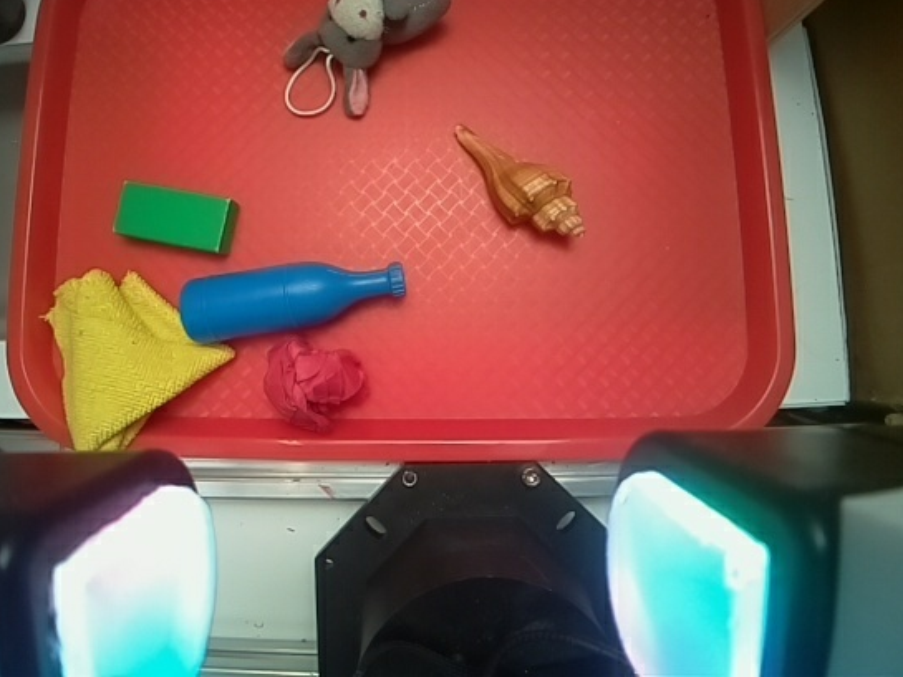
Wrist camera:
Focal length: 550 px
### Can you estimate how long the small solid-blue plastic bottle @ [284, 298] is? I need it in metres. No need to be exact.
0.12 metres

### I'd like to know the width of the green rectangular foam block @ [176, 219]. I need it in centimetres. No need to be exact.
3 centimetres

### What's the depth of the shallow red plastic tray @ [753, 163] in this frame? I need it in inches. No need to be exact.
12 inches

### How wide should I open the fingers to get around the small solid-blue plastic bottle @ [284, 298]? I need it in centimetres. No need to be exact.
4 centimetres

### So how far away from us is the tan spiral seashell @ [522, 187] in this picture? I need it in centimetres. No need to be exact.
30 centimetres

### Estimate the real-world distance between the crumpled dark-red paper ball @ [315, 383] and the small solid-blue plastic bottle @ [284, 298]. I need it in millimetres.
48 millimetres

